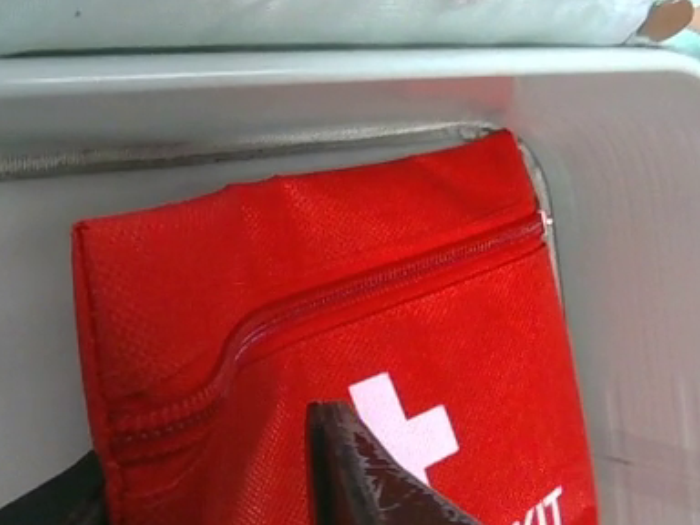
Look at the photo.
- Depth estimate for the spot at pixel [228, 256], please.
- 164 mm.
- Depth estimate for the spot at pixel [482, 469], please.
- 201 mm.
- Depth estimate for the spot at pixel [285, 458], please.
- 159 mm.
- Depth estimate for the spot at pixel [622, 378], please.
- 242 mm.
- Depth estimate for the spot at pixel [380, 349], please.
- 185 mm.
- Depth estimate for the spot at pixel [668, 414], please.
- 231 mm.
